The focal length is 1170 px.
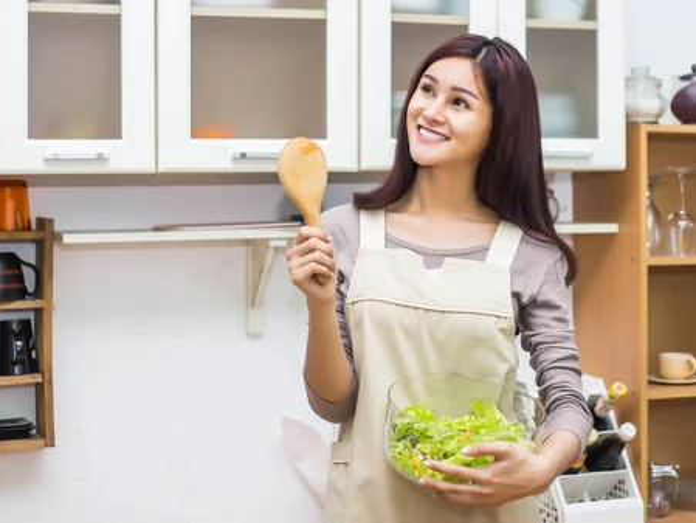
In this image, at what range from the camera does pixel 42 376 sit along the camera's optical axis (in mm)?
2285

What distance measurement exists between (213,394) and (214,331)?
0.14 metres

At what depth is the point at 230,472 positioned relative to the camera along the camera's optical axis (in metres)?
2.54

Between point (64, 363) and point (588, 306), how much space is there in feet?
3.92

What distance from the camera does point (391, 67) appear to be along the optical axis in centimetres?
226

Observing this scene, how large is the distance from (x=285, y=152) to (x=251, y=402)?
1.16 m

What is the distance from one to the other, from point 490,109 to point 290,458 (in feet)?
3.87

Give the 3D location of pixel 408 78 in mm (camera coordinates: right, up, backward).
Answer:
(118, 357, -2292)

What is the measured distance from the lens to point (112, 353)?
8.01ft

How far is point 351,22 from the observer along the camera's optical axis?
2221 mm

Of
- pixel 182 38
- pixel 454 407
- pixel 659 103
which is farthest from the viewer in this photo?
pixel 659 103

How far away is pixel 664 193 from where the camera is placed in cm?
274

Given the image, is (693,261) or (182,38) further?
(693,261)

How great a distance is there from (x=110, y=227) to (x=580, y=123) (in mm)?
991

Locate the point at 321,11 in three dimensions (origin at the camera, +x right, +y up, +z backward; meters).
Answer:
(-0.05, 0.47, -2.22)

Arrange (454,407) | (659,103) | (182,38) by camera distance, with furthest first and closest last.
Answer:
(659,103) > (182,38) > (454,407)

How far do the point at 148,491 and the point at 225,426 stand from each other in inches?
8.4

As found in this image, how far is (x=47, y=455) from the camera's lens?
7.91 feet

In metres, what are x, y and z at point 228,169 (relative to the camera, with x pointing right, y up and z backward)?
(-0.22, 0.17, -2.16)

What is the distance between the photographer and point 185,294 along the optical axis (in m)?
2.49

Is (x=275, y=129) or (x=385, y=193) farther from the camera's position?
(x=275, y=129)

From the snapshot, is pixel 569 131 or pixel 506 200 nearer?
pixel 506 200

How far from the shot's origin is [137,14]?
208 cm
